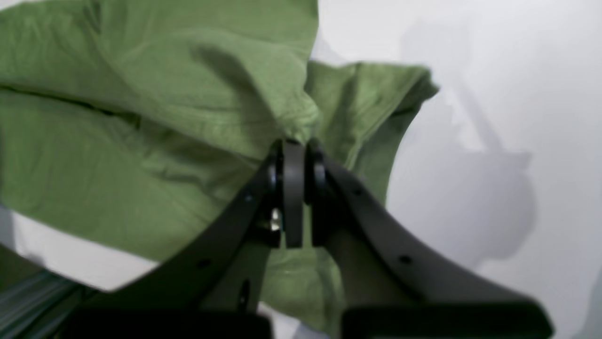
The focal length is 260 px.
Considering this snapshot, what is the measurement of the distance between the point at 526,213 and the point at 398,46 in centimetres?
16.7

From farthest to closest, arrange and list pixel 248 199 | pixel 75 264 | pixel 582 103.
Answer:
pixel 75 264 → pixel 582 103 → pixel 248 199

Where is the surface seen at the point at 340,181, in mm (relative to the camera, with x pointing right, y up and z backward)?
(13, -4, -89)

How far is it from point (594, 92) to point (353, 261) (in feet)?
0.814

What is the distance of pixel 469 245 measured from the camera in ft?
0.698

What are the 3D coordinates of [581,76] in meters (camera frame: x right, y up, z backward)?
(0.208, 0.069, -0.188)

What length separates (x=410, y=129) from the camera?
20.6cm

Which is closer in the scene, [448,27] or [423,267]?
[423,267]

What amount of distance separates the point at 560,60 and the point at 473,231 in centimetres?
14.3

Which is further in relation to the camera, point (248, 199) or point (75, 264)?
point (75, 264)

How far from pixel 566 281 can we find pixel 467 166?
0.128m

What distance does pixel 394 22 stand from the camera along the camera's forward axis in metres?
0.196

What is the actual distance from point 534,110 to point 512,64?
1.54 inches

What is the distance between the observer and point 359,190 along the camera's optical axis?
85 millimetres

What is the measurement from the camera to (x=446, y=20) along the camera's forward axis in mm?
192

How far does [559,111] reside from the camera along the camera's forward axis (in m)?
0.192

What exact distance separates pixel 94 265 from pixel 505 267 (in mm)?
384

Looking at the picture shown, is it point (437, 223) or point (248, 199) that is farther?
point (437, 223)

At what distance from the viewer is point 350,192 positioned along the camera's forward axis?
8.3 centimetres

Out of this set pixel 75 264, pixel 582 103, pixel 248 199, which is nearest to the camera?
pixel 248 199

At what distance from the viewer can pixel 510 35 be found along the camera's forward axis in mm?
189

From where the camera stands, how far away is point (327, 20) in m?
0.201

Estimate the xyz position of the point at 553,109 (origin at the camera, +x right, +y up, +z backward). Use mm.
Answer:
(191, 46, -192)
